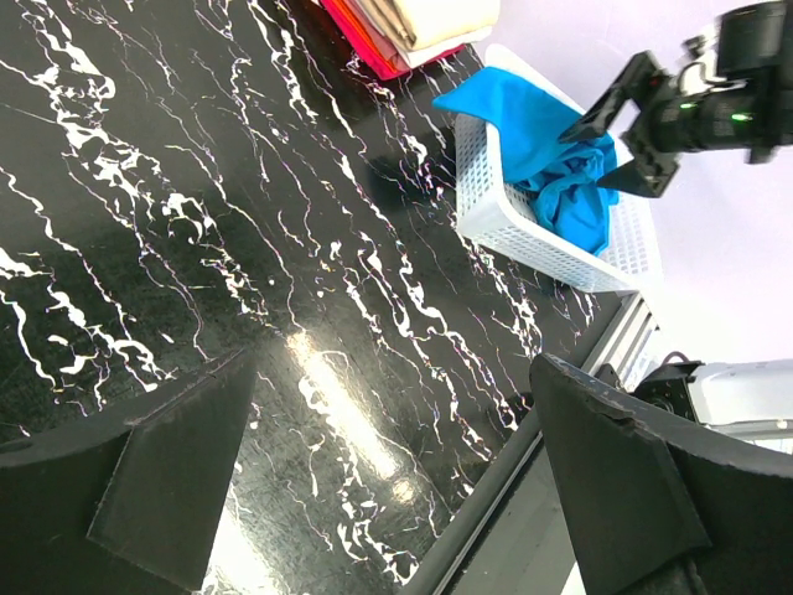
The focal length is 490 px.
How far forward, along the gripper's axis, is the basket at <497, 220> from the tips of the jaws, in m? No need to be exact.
0.33 meters.
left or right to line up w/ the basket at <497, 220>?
Right.
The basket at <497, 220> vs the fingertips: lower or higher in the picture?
Higher.
